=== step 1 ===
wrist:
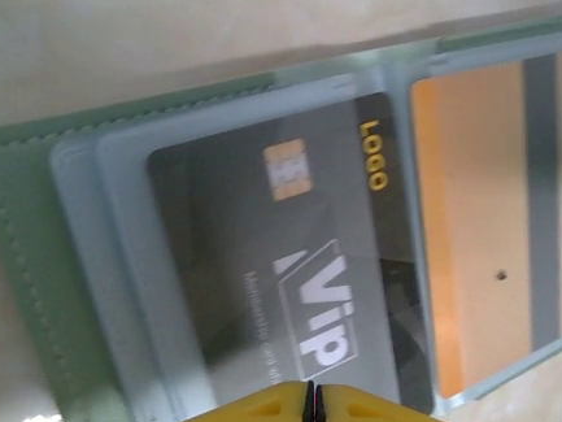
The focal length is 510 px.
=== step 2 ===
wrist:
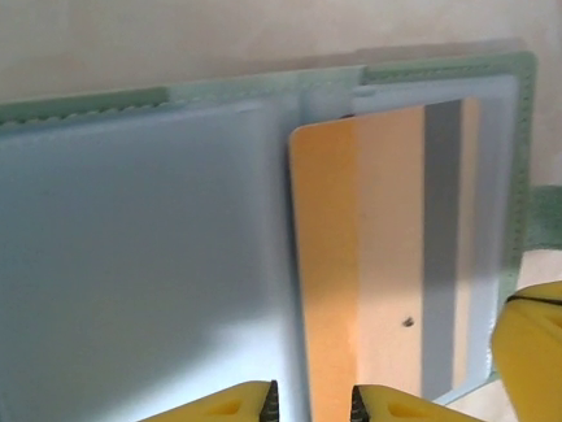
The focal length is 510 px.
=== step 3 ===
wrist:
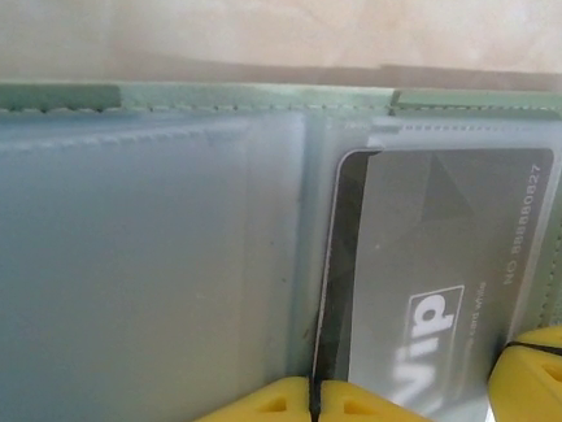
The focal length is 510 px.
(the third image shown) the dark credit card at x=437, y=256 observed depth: 97 mm
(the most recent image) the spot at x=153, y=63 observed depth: 69 mm
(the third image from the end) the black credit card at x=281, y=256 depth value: 109 mm
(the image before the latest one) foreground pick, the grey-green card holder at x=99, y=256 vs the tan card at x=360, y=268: the grey-green card holder
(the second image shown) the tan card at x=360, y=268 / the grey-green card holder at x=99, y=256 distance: 58 mm
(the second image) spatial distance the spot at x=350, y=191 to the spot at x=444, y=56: 45 mm
